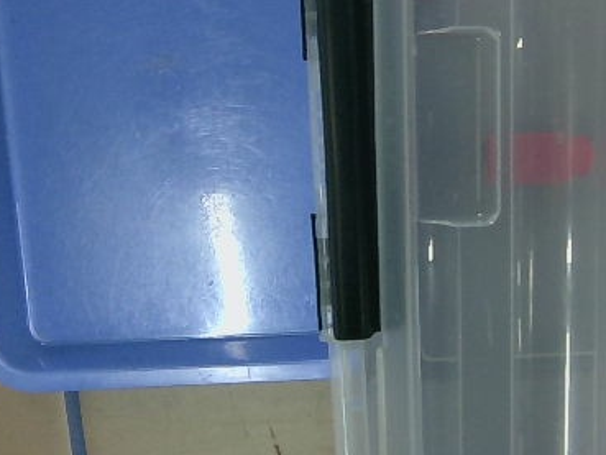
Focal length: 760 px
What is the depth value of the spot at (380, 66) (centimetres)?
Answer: 32.2 cm
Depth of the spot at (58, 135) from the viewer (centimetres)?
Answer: 51.4 cm
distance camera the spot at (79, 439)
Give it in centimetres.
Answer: 54.4 cm
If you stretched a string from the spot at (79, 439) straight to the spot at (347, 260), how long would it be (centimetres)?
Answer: 30.5 cm
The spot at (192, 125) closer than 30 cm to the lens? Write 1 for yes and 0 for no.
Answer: 0
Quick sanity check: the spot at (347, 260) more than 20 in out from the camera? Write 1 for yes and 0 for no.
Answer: 0
